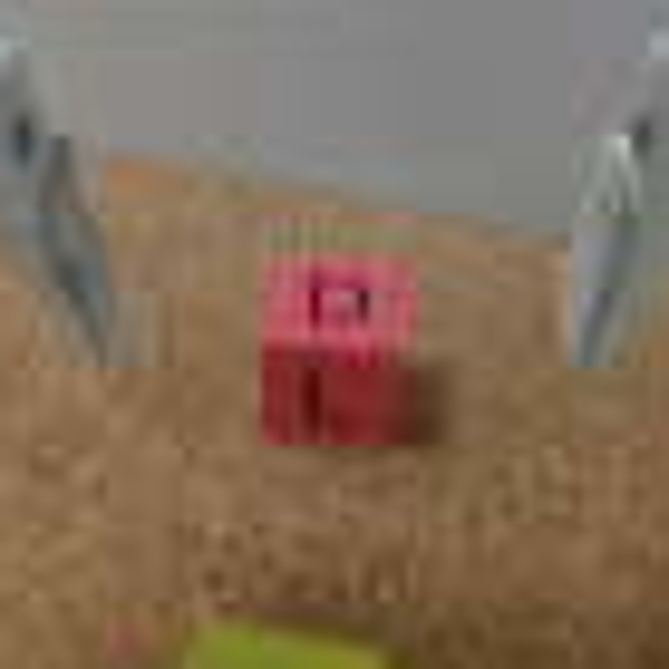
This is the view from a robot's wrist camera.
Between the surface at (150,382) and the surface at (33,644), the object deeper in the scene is the surface at (150,382).
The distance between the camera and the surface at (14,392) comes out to 0.283m.
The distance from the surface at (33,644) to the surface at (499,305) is 0.165m.
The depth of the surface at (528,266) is 0.330m.
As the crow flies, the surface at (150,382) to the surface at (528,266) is 0.127m.
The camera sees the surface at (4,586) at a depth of 0.237m.
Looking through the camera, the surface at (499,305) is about 0.316m away.
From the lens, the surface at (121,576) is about 0.239m away.
